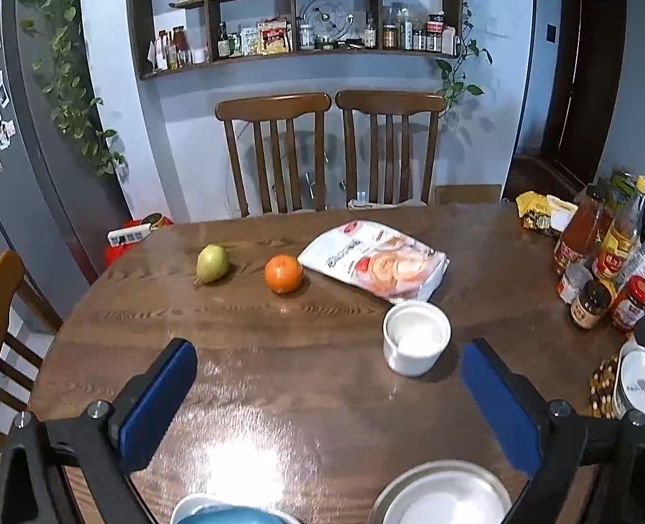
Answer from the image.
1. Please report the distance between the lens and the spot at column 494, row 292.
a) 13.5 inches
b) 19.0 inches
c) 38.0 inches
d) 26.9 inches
b
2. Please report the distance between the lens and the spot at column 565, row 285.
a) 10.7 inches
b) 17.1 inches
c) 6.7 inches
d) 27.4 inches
b
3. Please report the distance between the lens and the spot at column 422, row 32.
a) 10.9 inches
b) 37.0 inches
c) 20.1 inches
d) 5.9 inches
b
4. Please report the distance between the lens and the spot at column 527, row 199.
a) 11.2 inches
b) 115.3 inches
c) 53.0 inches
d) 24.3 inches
d
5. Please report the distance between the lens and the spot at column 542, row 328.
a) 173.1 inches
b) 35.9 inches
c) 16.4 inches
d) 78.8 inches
c
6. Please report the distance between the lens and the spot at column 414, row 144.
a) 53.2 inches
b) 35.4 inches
a
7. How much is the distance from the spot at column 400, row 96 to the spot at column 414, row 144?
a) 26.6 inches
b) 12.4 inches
b
